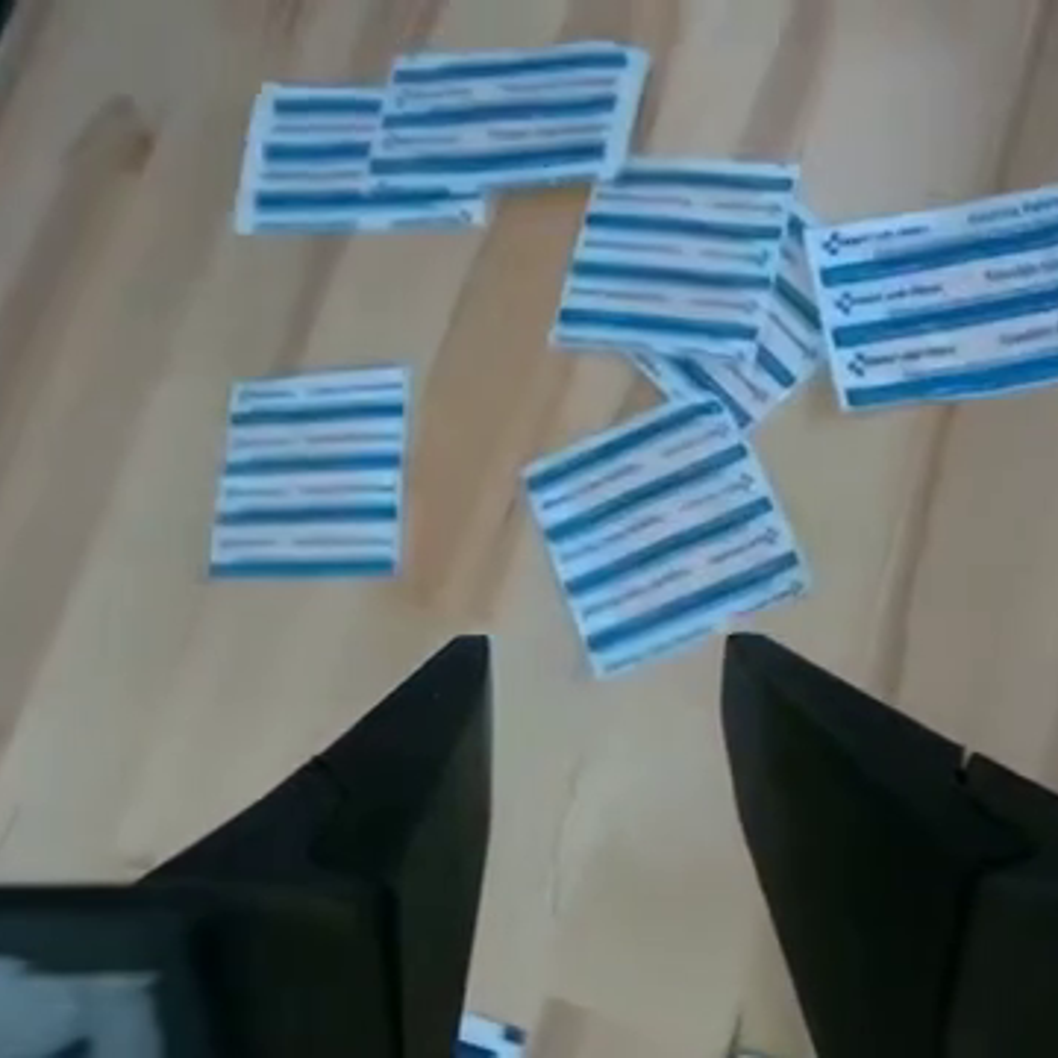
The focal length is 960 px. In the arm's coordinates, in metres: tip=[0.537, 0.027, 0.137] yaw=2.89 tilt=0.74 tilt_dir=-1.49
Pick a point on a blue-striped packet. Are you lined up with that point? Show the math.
Blue-striped packet: at (671, 545)
Going straight down, the gripper lands at: (736, 777)
Error right in the picture ≈ -0.013 m
Error up in the picture ≈ 0.060 m
Picture right, in the arm's axes = (cos(yaw), sin(yaw)) = (cos(2.89), sin(2.89)) = (-0.969, 0.249)
Picture up, in the arm's axes = (-sin(yaw), cos(yaw)) = (-0.249, -0.969)
Move = error right × picture right + error up × picture up = -0.013 × (-0.969, 0.249) + 0.060 × (-0.249, -0.969) = (-0.002, -0.061) m
New position = tip + move = (0.537, 0.027) + (-0.002, -0.061) = (0.535, -0.034) m
Distance to move = √((-0.002)² + (-0.061)²) = 0.061 m
Lined up (within 0.02 m)? 0.061 ≥ 0.02, so no
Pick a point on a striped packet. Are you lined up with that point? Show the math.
Striped packet: at (312, 483)
Going straight down, the gripper lands at: (736, 777)
Error right in the picture ≈ -0.118 m
Error up in the picture ≈ 0.086 m
Picture right, in the arm's axes = (cos(yaw), sin(yaw)) = (cos(2.89), sin(2.89)) = (-0.969, 0.249)
Picture up, in the arm's axes = (-sin(yaw), cos(yaw)) = (-0.249, -0.969)
Move = error right × picture right + error up × picture up = -0.118 × (-0.969, 0.249) + 0.086 × (-0.249, -0.969) = (0.093, -0.113) m
New position = tip + move = (0.537, 0.027) + (0.093, -0.113) = (0.630, -0.086) m
Distance to move = √(0.093² + (-0.113)²) = 0.146 m
Lined up (within 0.02 m)? 0.146 ≥ 0.02, so no
